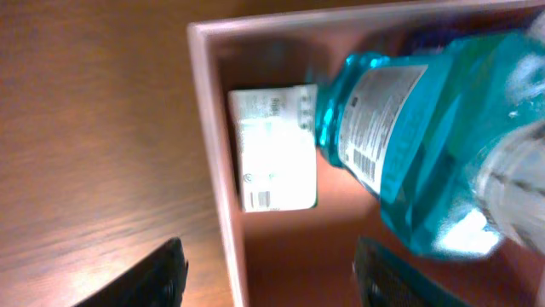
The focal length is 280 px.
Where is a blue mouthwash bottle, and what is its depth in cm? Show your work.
Location: (422, 115)
Edge pixels: (430, 55), (430, 256)
Apparent size = 256 - 55 = 201 px
Actual size ≈ 7.6 cm
Distance = focal length × actual size / apparent size = 280 × 7.6 / 201 = 10.6 cm
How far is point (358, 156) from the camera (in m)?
0.14
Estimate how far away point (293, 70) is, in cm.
19.6
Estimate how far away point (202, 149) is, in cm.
20.7
